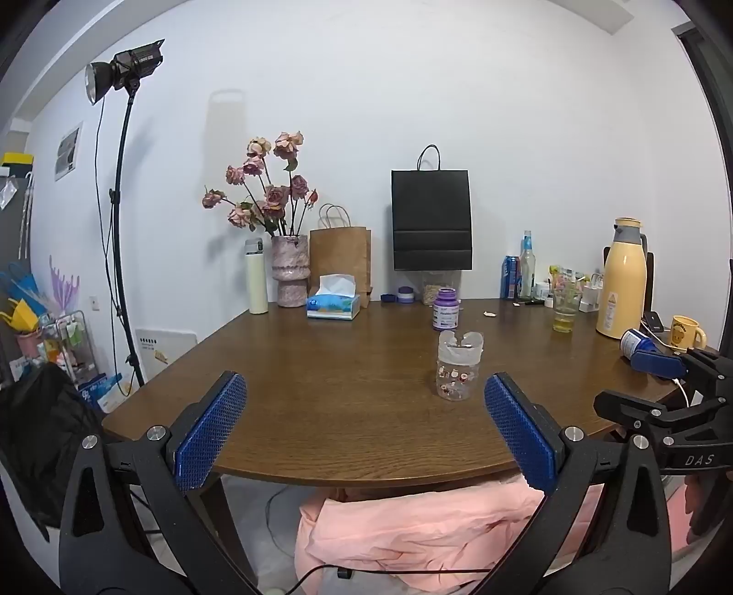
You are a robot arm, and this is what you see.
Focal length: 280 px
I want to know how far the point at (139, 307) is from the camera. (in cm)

roughly 102.6 centimetres

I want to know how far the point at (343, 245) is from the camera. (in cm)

roughly 90.3 centimetres

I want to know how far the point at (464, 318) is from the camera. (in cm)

roughly 75.9 centimetres

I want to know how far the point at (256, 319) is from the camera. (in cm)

roughly 77.2 centimetres

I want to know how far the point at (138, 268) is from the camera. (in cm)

roughly 99.0 centimetres

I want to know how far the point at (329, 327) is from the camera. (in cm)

roughly 70.5 centimetres

